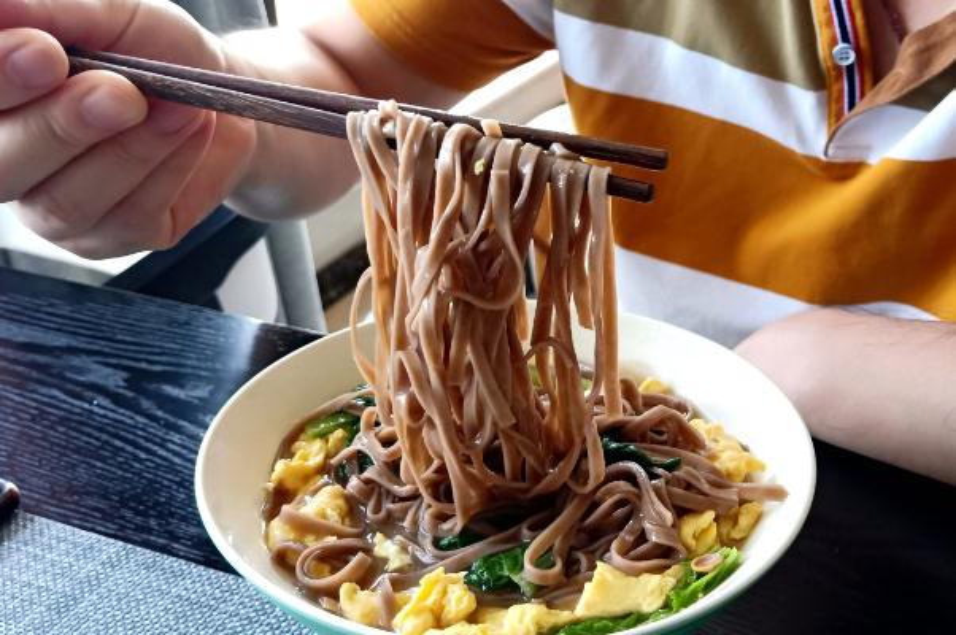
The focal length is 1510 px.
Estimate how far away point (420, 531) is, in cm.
51.0
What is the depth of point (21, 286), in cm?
73.1
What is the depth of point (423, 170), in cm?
47.5
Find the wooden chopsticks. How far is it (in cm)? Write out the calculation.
Position in the image: (335, 111)
Edges: (73, 64), (664, 164)
Span in pixels = √((664 − 73)² + (164 − 64)²) = 599 px
True span ≈ 19.5 cm
Distance = focal length × true span / span in pixels = 1510 × 19.5 / 599 = 49.2 cm
